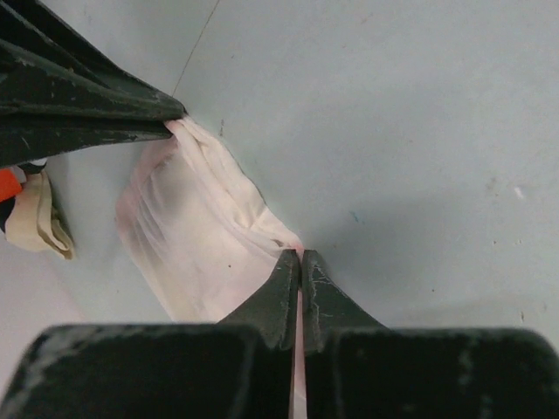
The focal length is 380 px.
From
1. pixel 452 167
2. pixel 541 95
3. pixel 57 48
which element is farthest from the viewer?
pixel 57 48

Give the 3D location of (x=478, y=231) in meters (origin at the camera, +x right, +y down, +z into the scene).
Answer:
(0.054, 0.006, 0.099)

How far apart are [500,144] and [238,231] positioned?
11.1cm

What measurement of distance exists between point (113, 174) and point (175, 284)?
9.5cm

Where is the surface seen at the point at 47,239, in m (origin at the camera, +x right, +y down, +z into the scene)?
(-0.224, 0.029, 0.379)

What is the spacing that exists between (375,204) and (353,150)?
19 millimetres

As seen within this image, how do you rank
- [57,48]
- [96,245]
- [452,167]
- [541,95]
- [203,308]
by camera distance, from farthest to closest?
[96,245], [203,308], [57,48], [452,167], [541,95]

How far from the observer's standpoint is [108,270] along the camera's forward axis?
368 mm

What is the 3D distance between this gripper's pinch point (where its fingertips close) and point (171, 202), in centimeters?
8.1

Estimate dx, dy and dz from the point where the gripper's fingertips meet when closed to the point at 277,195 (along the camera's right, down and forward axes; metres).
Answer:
(-0.010, -0.025, 0.003)

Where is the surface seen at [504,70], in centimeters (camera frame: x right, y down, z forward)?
(5.0, -3.1, 8.0)

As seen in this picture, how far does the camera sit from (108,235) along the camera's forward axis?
1.063 feet

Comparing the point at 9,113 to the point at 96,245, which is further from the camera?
the point at 96,245

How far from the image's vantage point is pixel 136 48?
181 millimetres

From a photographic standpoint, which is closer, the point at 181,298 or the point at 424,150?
the point at 424,150

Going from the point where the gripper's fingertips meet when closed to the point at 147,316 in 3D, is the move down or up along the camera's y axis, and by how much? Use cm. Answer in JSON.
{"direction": "down", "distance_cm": 7.6}

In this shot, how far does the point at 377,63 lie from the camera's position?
10.0 centimetres

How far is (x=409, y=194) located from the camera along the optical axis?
10.9 centimetres

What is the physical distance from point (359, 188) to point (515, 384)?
94mm

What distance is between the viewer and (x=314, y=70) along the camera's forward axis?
0.380 feet

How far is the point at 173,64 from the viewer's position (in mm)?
165

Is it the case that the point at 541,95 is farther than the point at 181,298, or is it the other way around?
the point at 181,298

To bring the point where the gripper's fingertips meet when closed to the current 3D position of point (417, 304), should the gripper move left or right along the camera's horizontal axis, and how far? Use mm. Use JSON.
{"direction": "right", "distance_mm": 37}

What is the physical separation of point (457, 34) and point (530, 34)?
0.050ft

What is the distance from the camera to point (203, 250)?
0.618ft

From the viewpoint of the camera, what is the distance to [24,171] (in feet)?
1.21

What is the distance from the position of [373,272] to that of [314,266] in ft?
0.09
